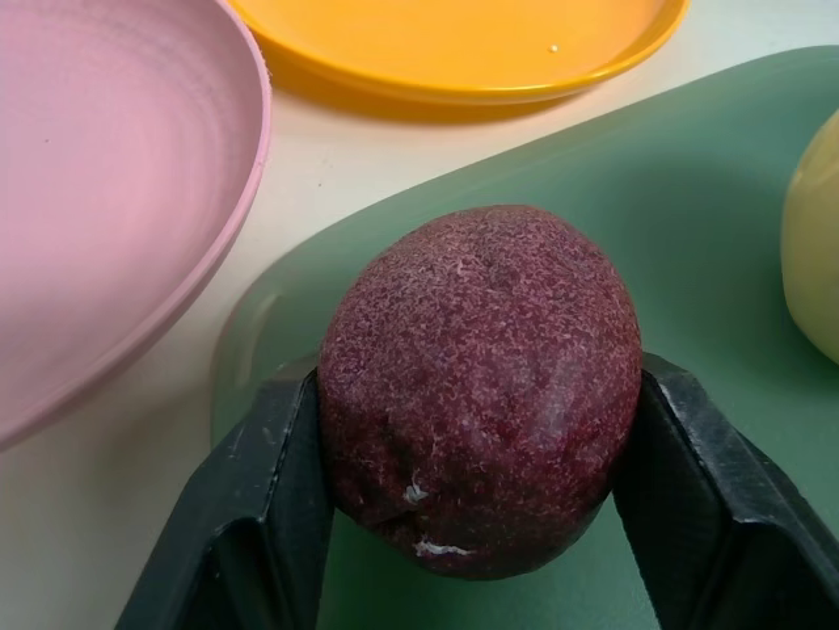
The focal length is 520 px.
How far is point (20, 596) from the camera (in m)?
0.10
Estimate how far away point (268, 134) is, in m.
0.14
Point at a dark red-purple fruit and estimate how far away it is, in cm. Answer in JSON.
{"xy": [479, 370], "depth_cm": 6.9}
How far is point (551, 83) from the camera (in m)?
0.17
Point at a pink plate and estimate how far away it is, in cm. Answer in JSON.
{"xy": [135, 101], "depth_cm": 16.1}
